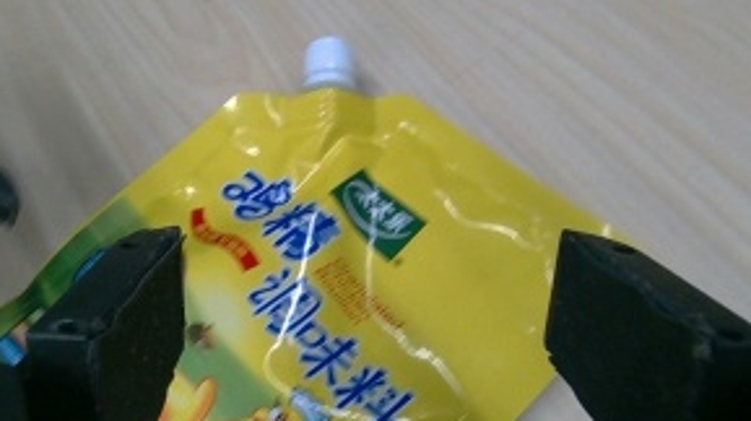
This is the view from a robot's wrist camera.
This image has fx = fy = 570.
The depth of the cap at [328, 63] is 22 cm.
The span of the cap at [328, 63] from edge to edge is 2 cm.
